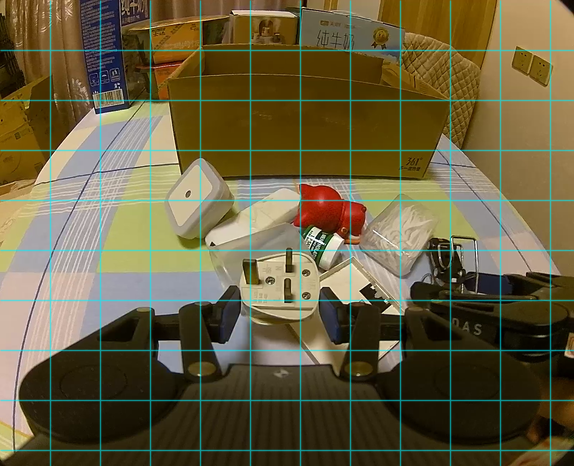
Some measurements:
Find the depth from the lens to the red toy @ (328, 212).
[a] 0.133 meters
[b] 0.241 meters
[b] 0.241 meters
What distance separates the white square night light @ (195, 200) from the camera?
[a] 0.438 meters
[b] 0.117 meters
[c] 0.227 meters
[c] 0.227 meters
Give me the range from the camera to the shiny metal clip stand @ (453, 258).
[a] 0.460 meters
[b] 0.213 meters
[b] 0.213 meters
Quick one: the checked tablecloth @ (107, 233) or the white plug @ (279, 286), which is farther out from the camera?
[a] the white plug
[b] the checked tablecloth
[b] the checked tablecloth
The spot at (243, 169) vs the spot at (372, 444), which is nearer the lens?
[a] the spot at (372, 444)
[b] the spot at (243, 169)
[a] the spot at (372, 444)
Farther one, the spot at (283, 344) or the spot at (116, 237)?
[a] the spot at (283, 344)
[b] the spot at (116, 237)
[b] the spot at (116, 237)
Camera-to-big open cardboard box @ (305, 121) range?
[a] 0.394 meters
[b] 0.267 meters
[b] 0.267 meters
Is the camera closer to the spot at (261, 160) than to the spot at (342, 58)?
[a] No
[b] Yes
[b] Yes
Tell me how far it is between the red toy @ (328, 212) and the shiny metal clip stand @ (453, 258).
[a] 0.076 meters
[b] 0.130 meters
[b] 0.130 meters
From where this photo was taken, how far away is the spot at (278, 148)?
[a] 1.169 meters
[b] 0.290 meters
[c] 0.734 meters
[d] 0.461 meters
[b] 0.290 meters
